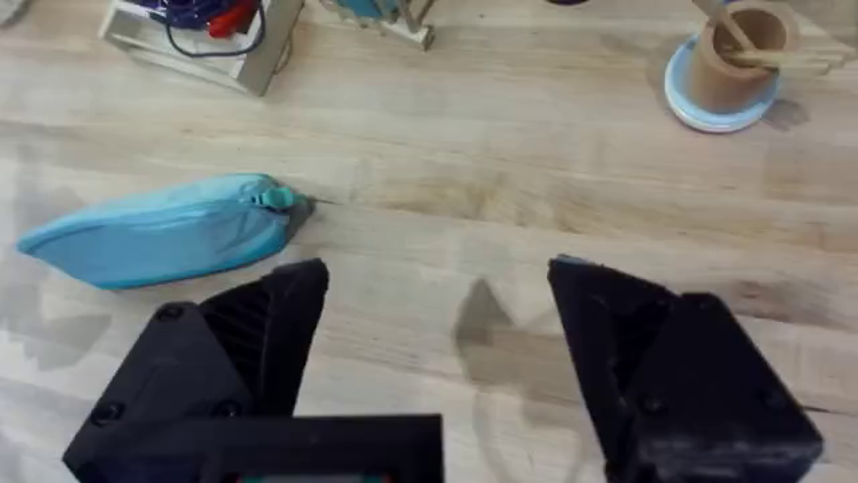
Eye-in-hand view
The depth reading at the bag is 15.5in.
